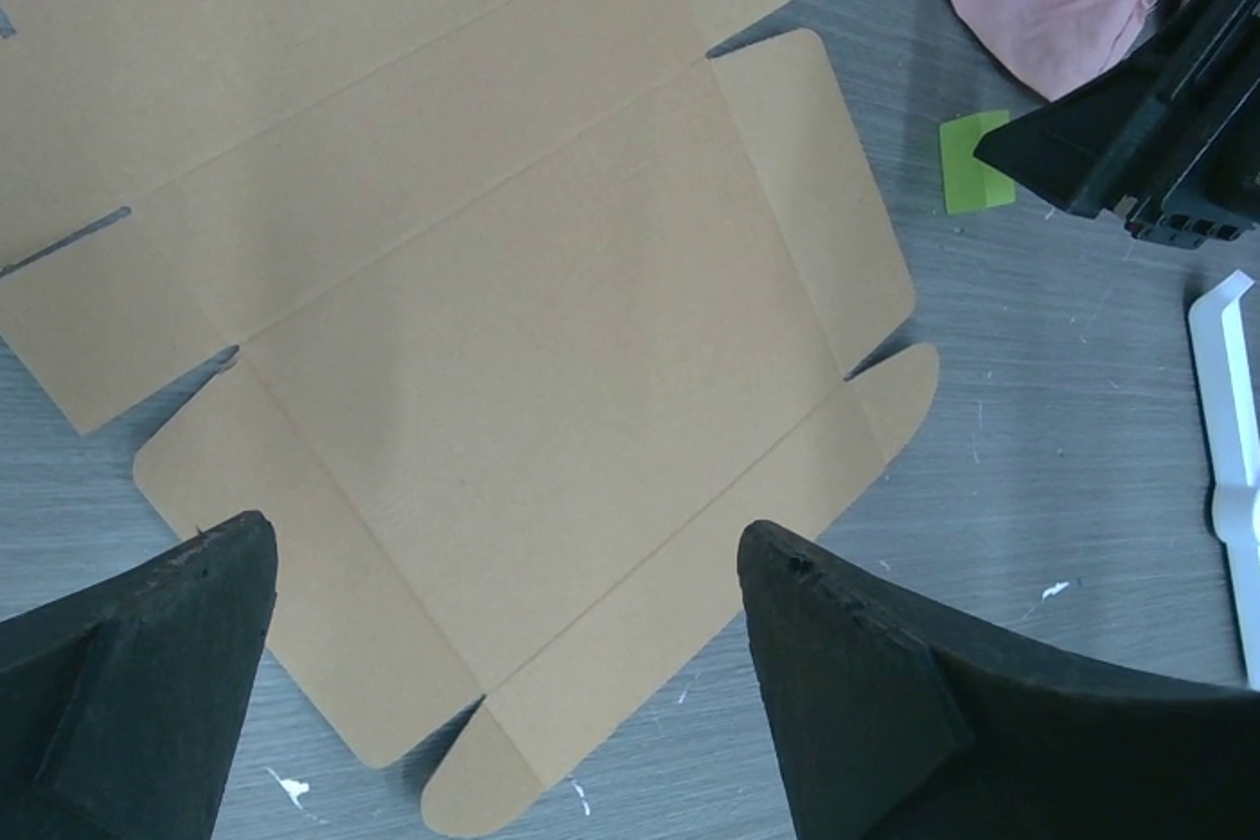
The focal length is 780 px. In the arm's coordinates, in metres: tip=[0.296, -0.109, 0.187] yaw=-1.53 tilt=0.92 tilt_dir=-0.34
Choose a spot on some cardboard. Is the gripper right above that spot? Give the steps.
Cardboard: at (520, 225)
Going straight down, the gripper lands at: (320, 466)
Gap right in the image ≈ 0.084 m
Gap up in the image ≈ 0.100 m
Image right, in the arm's axes = (cos(yaw), sin(yaw)) = (cos(-1.53), sin(-1.53)) = (0.041, -0.999)
Image up, in the arm's axes = (-sin(yaw), cos(yaw)) = (0.999, 0.041)
Move = gap right · image right + gap up · image up = 0.084 · (0.041, -0.999) + 0.100 · (0.999, 0.041) = (0.103, -0.080) m
Goal = tip + move = (0.296, -0.109) + (0.103, -0.080) = (0.399, -0.189) m
Length of the move = √(0.103² + (-0.080)²) = 0.130 m
Lined up (within 0.02 m)? 0.130 ≥ 0.02, so no
